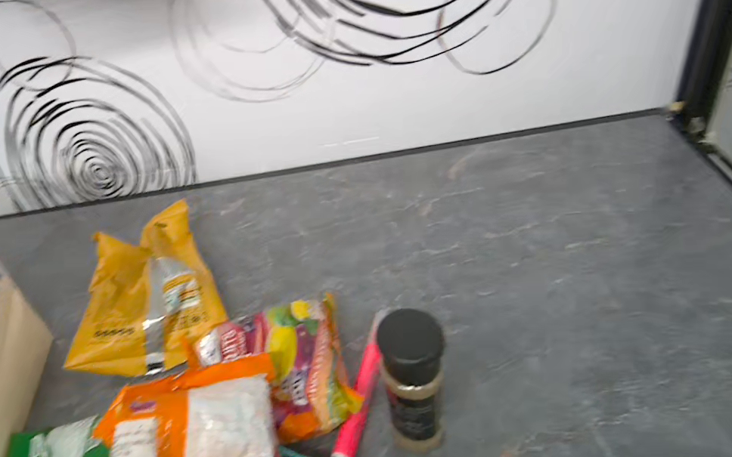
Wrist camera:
pixel [12, 131] range from camera ... 26 inches
estimated depth of pixel [192, 34] ... 23 inches
measured distance pixel [85, 23] to pixel [718, 101] ... 29 inches
